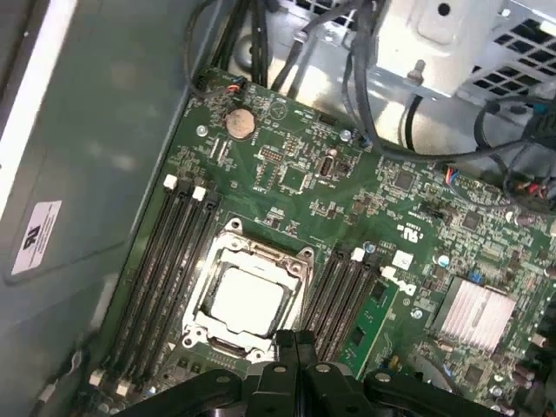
Need to know the nearer one: the spot at pixel (x=394, y=404) or the cpu cover located at (x=265, y=252). -> the spot at pixel (x=394, y=404)
Can you tell me which is farther away, the spot at pixel (x=450, y=304) or the spot at pixel (x=62, y=135)? -> the spot at pixel (x=450, y=304)
From the cpu cover located at (x=265, y=252), how far is the spot at pixel (x=132, y=174)? Use inches. -> 4.0 inches
How far do you reckon the spot at pixel (x=316, y=229) is from the spot at pixel (x=62, y=135)? Use inches. -> 6.6 inches
What's the 3D distance the spot at pixel (x=419, y=240) to the spot at pixel (x=450, y=304)? Use inches. -> 2.0 inches
hey which is further back, the spot at pixel (x=419, y=240) or the spot at pixel (x=132, y=174) -> the spot at pixel (x=419, y=240)
